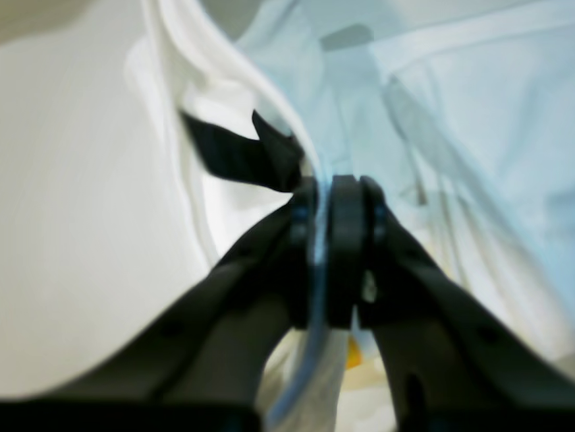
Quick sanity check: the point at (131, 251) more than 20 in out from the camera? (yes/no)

No.

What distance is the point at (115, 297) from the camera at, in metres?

0.253

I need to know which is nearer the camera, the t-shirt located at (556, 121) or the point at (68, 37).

t-shirt located at (556, 121)

